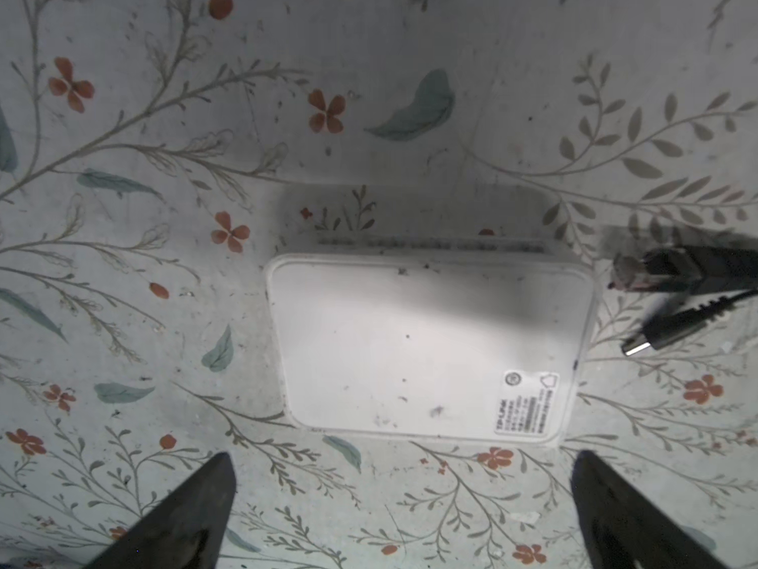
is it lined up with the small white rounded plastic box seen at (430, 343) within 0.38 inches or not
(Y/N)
N
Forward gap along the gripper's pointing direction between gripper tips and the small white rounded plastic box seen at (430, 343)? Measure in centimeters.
To be level with the small white rounded plastic box seen at (430, 343), the gripper must still advance 2.9 centimeters.
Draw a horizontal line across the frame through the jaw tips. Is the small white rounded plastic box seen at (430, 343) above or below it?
The small white rounded plastic box seen at (430, 343) appears above the jaw tips in the frame.
